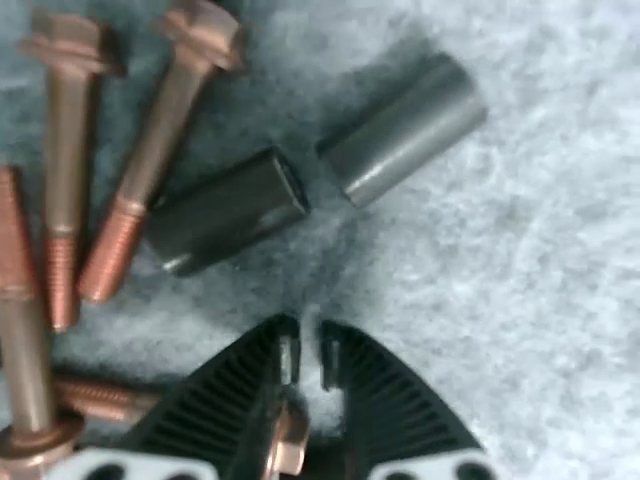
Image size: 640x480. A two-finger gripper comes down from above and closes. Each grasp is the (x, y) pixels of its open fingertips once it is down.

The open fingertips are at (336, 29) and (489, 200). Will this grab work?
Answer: Yes

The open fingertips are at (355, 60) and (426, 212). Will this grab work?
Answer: Yes

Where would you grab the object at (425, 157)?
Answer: [[345, 55], [446, 205]]

